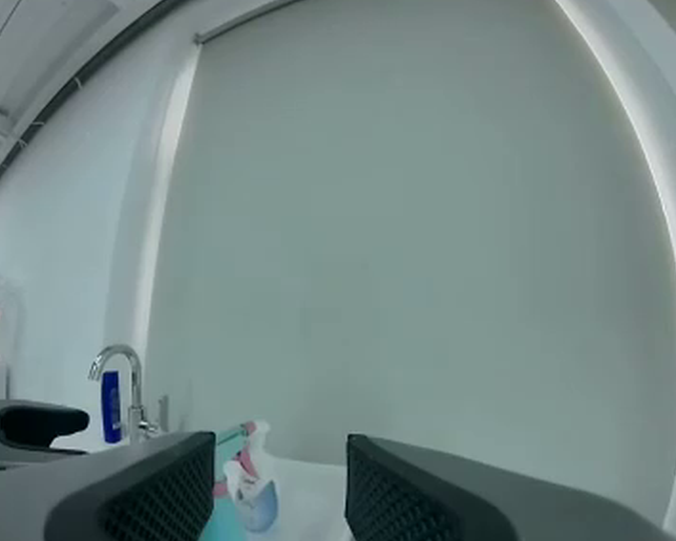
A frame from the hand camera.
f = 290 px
> Out of pixel column 499, row 408 and pixel column 220, row 400, which one is the farther away?
pixel column 220, row 400
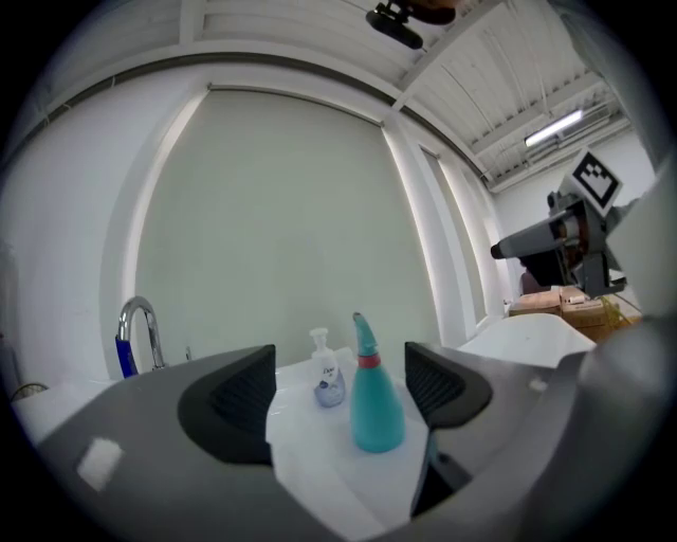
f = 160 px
> Out of pixel column 409, row 158 and pixel column 459, row 347, which one is the farther away?
pixel column 409, row 158
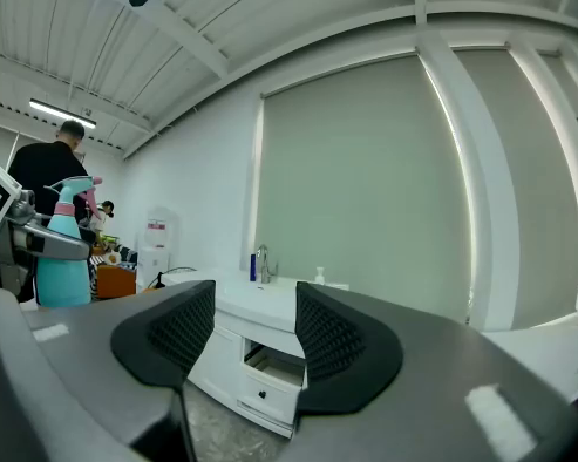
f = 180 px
> Out of pixel column 247, row 308 and pixel column 269, row 279, which one is the farther away?
pixel column 269, row 279
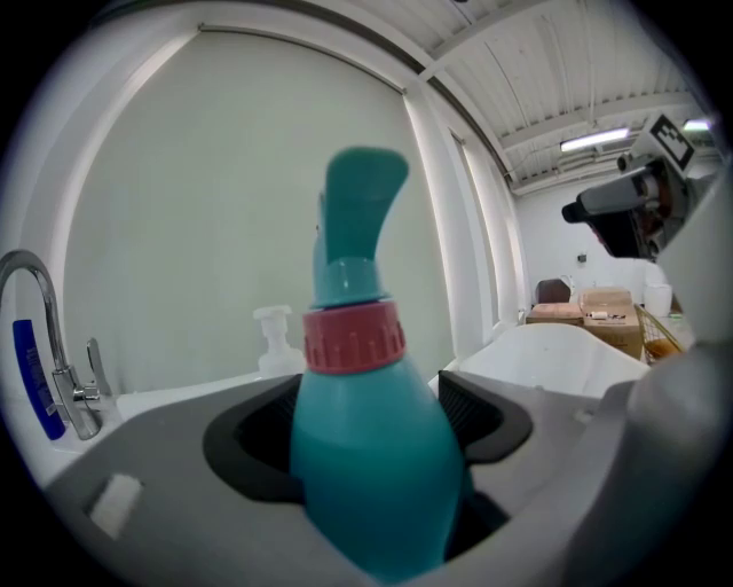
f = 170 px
> Out of pixel column 517, row 308 and pixel column 338, row 137, which one is the farther away?
pixel column 517, row 308
